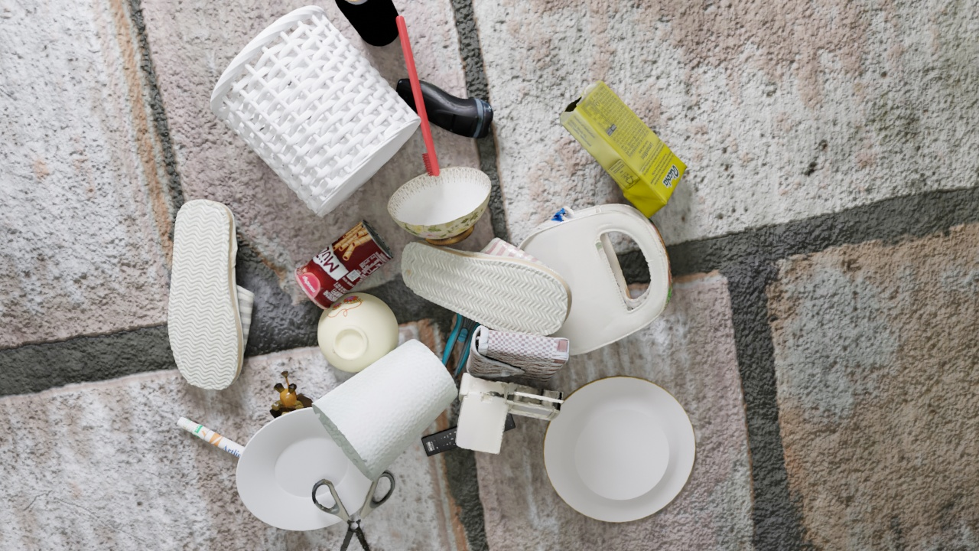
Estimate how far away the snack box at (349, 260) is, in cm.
98.0
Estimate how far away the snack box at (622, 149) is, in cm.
94.4
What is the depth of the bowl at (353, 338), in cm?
99.3
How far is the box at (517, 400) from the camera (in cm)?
94.3
